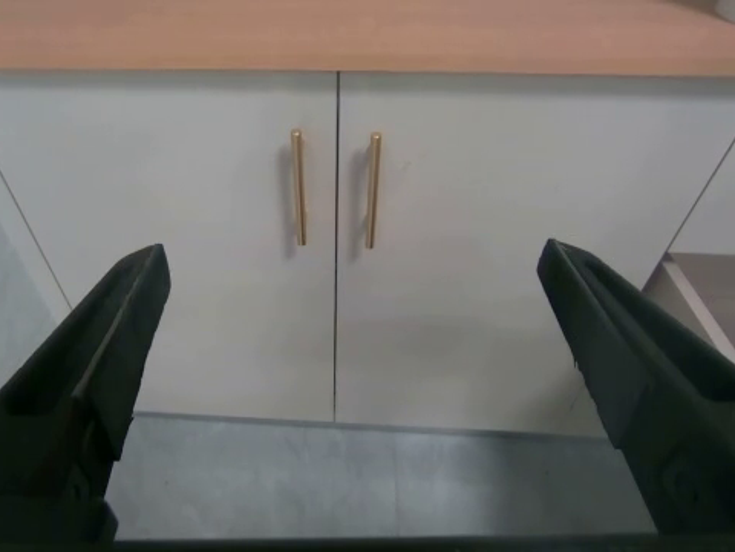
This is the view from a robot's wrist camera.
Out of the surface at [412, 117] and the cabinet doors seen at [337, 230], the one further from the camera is the cabinet doors seen at [337, 230].
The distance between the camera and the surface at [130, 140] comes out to 512 mm.
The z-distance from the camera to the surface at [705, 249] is 644 mm.
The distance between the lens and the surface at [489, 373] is 829 mm.
